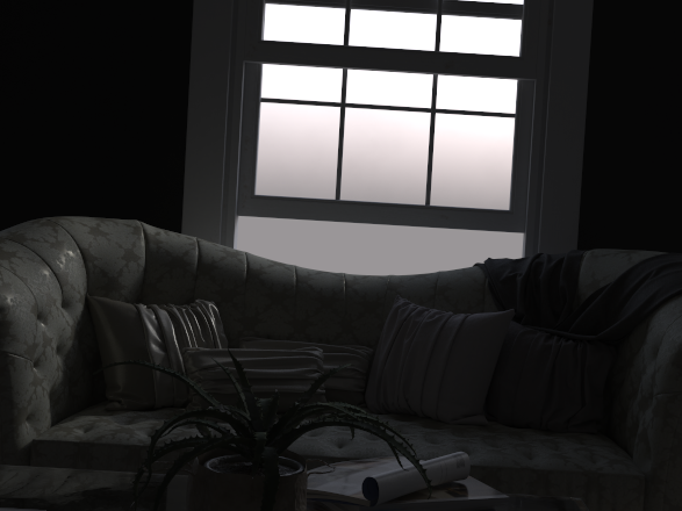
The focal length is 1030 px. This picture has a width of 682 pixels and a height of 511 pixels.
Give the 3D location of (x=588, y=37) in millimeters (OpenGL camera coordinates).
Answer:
(1146, 1010, -4712)

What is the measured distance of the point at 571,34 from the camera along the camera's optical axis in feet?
15.5

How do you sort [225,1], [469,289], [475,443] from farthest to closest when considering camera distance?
[225,1] > [469,289] > [475,443]

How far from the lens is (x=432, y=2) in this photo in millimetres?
4808

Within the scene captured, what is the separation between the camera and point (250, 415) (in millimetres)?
1726

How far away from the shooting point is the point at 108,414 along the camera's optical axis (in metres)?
3.75

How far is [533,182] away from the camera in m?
4.77

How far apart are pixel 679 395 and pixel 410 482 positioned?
1592 millimetres

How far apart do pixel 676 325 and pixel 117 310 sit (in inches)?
80.3

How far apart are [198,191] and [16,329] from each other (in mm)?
1569

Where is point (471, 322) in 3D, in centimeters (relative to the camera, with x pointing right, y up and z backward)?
(50, -25, -390)

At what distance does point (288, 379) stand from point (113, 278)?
0.82 m

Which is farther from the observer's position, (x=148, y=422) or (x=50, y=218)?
(x=50, y=218)

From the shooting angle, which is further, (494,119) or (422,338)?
(494,119)

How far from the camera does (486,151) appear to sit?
192 inches

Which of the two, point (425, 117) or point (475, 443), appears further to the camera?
point (425, 117)

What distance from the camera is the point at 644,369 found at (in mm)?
3526

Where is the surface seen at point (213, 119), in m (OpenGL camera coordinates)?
(-0.59, 0.63, -4.83)

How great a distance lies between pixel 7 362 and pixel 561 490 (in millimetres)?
1814

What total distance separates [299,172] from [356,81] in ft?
1.66

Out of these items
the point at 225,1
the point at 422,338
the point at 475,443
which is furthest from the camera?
the point at 225,1

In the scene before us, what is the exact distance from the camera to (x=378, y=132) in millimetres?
4892

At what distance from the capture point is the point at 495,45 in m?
4.80
